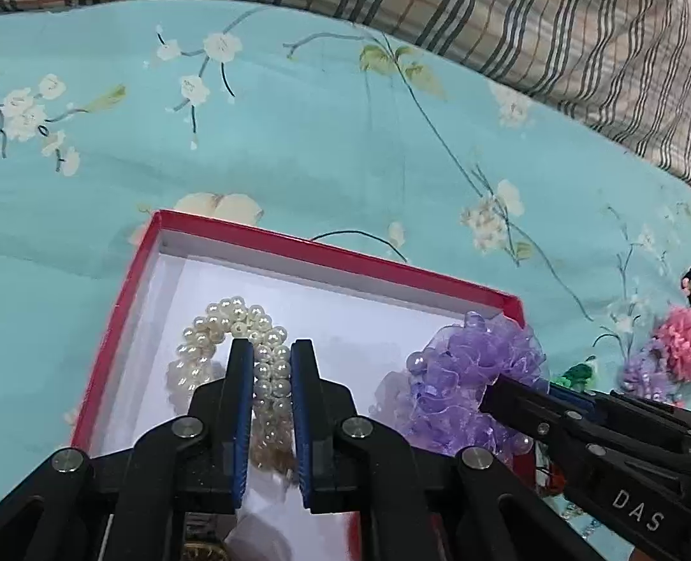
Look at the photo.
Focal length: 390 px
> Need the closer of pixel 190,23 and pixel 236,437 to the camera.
pixel 236,437
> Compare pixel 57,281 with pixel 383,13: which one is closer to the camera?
pixel 57,281
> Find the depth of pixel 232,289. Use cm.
18.7
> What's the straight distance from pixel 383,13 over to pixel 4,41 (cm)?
30.5
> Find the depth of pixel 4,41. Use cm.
16.3
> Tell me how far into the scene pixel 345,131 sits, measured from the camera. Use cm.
23.7
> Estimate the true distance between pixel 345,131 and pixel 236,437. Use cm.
20.6
